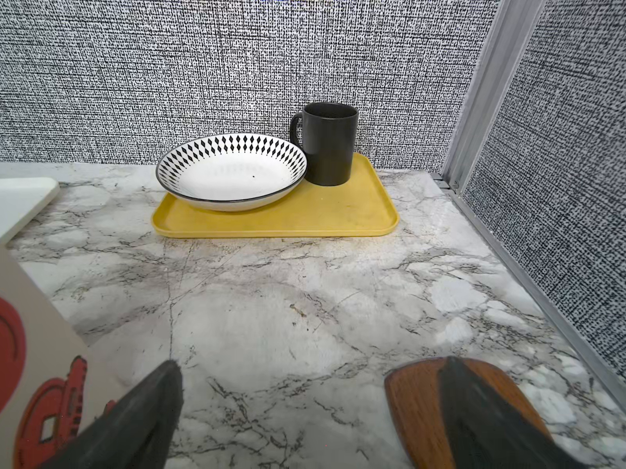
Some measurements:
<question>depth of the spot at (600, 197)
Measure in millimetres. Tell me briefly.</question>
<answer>The distance from the camera to the spot at (600, 197) is 287 mm.</answer>
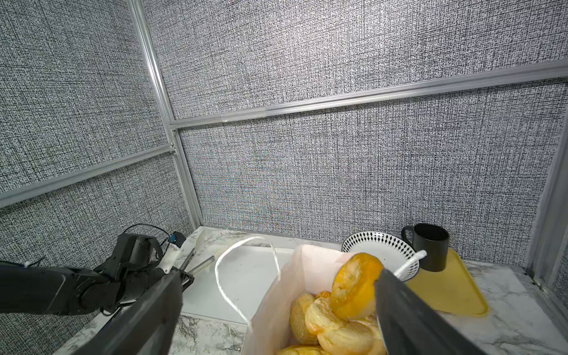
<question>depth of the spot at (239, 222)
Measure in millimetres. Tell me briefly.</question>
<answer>The distance from the camera to the spot at (239, 222) is 960 mm.</answer>
